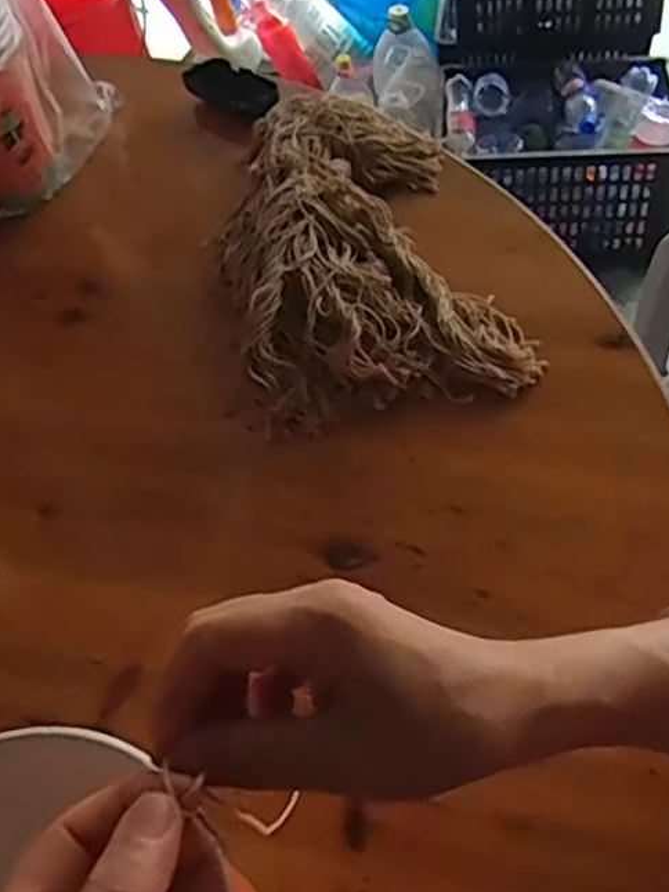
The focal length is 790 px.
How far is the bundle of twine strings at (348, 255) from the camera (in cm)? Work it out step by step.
Endpoints: (312, 93), (312, 431)
Real span ≈ 26.6 cm
Span in the image = 431 - 93 = 338 px
Distance from the camera = focal length · real span / span in the image = 790 · 26.6 / 338 = 62.2 cm
